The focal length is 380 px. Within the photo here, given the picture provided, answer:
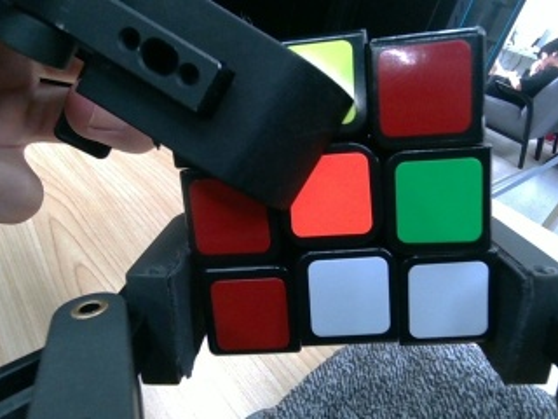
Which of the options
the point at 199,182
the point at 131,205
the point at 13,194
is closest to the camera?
the point at 199,182

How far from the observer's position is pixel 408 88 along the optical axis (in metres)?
0.064

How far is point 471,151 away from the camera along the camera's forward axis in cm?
6.5

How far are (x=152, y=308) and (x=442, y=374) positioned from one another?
0.129 meters

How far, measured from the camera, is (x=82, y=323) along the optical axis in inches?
2.43

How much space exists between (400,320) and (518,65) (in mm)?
3742

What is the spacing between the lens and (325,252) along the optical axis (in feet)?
0.268

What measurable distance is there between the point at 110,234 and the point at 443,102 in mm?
250

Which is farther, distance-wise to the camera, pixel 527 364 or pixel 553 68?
pixel 553 68

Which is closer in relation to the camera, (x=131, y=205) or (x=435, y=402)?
(x=435, y=402)

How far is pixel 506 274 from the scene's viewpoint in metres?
0.068

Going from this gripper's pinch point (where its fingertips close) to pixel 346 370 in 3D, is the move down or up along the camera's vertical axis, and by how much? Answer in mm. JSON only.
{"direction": "down", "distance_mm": 61}

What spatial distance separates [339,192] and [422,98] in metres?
0.025

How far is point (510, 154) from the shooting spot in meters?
3.034

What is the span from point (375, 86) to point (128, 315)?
58mm

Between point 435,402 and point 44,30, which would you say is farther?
point 435,402

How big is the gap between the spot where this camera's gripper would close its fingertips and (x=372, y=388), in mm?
81

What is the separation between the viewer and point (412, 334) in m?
0.072

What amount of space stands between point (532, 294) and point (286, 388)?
0.529ft

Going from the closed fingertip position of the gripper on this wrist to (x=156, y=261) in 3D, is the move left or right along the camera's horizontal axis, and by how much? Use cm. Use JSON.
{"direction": "left", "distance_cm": 3.8}

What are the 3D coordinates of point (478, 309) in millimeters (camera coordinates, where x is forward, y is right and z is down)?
(71, 39, 19)

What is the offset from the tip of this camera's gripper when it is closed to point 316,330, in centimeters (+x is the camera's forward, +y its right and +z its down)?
(-2.6, -0.6, 1.9)

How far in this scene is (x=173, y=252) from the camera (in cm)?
7.5

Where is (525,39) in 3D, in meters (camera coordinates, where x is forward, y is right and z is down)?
(3.229, 2.194, -1.511)

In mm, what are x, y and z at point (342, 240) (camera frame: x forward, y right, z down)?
(81, 14, 7)

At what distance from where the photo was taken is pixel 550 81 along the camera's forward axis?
2773mm

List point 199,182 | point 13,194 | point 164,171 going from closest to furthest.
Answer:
point 199,182
point 13,194
point 164,171
